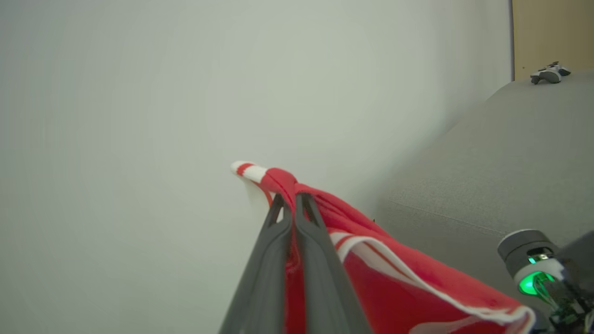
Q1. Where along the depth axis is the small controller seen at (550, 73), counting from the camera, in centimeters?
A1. 82.1

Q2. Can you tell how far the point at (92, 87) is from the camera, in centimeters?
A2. 47.1

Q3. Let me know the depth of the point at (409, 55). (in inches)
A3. 38.8

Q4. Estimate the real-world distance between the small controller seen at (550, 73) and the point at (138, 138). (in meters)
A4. 1.415

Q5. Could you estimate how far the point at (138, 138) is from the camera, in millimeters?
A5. 531

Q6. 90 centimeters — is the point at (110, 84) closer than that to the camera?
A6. Yes.

